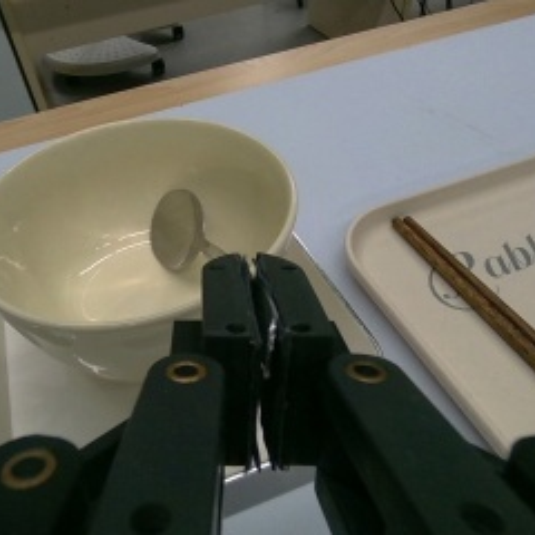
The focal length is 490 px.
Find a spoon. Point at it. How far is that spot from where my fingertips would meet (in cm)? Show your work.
Where the fingertips would meet: at (240, 299), depth ≈ 11.4 cm
Spoon: at (177, 228), depth ≈ 23.0 cm
Forward = object depth − fingertip depth = 23.0 − 11.4 = 11.6 cm
Right of the fingertips ≈ -2.0 cm
Down from the fingertips ≈ -2.6 cm
Straight-line distance = √(forward² + right² + down²) = √(11.6² + (-2.0)² + (-2.6)²) = 12.1 cm
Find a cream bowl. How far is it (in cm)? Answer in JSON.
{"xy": [65, 270], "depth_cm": 22.0}
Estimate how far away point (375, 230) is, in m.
0.245
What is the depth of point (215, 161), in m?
0.216
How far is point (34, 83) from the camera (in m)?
1.278
